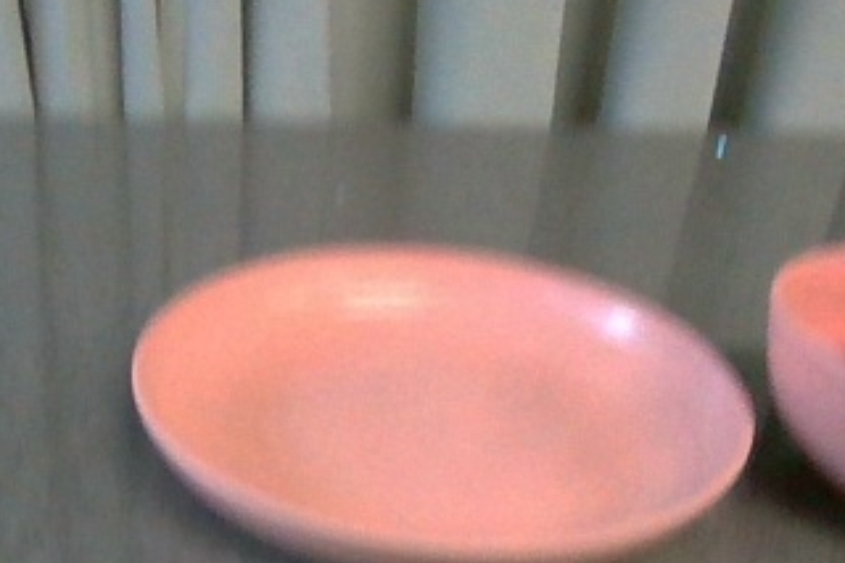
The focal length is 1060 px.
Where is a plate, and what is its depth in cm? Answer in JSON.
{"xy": [423, 413], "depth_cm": 36.3}
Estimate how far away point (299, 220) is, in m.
0.552
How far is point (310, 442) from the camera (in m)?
0.344
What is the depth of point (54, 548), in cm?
30.1
